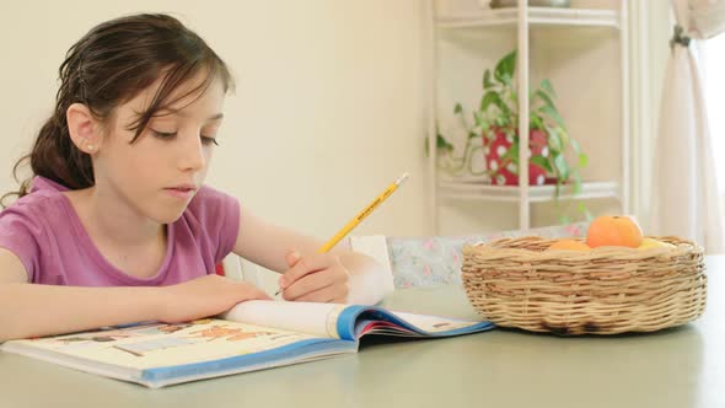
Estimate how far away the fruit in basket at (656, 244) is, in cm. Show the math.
Opposite edges: (637, 247), (675, 246)
True size ~ 3.8 cm
Apparent size = sqrt((675 - 637)**2 + (247 - 246)**2) = 38 px
Focal length ~ 1510 px
Depth = focal length * true size / apparent size = 1510 * 3.8 / 38 = 151.0 cm
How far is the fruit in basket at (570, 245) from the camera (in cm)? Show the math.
Opposite edges: (549, 246), (591, 247)
True size ~ 4.1 cm
Apparent size = sqrt((591 - 549)**2 + (247 - 246)**2) = 42 px
Depth = focal length * true size / apparent size = 1510 * 4.1 / 42 = 147.4 cm
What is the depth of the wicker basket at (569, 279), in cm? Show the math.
Opposite edges: (463, 283), (707, 286)
True size ~ 22.5 cm
Apparent size = sqrt((707 - 463)**2 + (286 - 283)**2) = 244 px
Depth = focal length * true size / apparent size = 1510 * 22.5 / 244 = 139.2 cm
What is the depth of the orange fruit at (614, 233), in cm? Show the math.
Opposite edges: (586, 234), (642, 234)
True size ~ 5.6 cm
Apparent size = 642 - 586 = 56 px
Depth = focal length * true size / apparent size = 1510 * 5.6 / 56 = 151.0 cm
